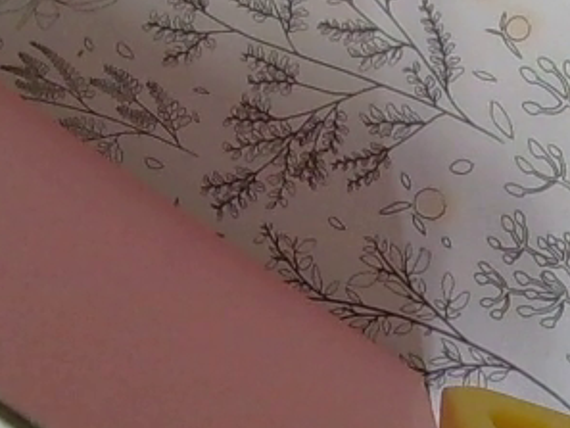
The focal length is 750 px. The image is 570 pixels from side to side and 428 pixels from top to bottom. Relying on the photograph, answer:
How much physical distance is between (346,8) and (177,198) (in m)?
0.078

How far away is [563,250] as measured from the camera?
201 millimetres

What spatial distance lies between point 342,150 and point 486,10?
0.057 meters

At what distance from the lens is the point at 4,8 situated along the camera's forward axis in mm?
251

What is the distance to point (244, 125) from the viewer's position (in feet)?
0.746

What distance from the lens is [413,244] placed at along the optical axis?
0.214 metres

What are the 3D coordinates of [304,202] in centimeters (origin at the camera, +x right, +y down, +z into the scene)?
(0.6, -0.4, 22.3)

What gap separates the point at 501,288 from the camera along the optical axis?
207 mm

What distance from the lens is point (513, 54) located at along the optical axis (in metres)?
0.201

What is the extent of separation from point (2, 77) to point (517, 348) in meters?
0.183

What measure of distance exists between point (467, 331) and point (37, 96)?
0.507ft

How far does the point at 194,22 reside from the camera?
0.230 m

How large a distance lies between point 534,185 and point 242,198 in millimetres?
86

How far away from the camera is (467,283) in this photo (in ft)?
0.688

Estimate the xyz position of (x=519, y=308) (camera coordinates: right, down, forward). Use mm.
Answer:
(65, 26, 206)

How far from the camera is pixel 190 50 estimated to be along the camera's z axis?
231 millimetres

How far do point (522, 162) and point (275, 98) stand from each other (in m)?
0.075

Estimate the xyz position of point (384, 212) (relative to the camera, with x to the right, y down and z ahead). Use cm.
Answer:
(2.9, -0.1, 21.6)
